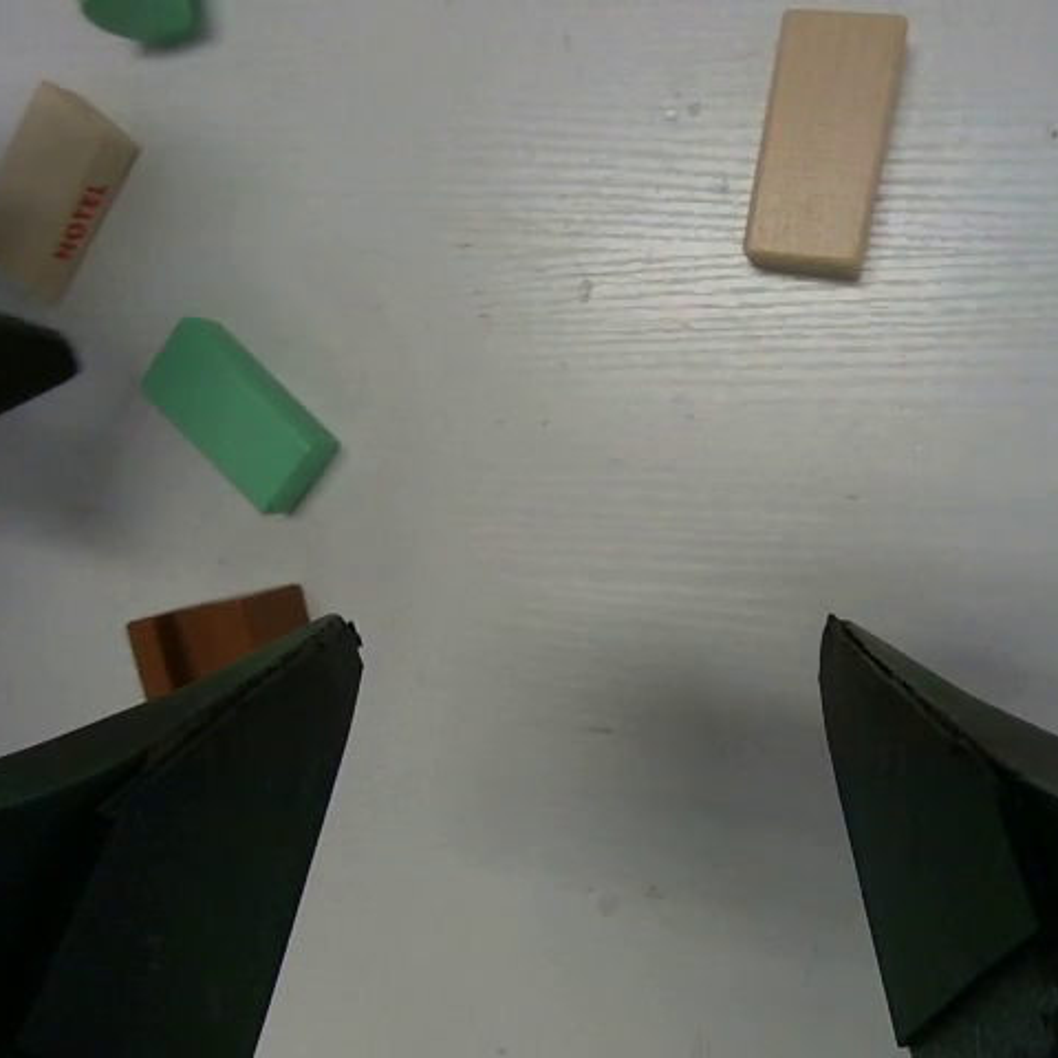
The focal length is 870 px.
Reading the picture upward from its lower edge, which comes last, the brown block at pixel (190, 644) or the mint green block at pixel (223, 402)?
the mint green block
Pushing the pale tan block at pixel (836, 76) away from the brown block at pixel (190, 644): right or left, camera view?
right
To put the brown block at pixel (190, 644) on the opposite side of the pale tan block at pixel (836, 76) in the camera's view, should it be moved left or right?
right
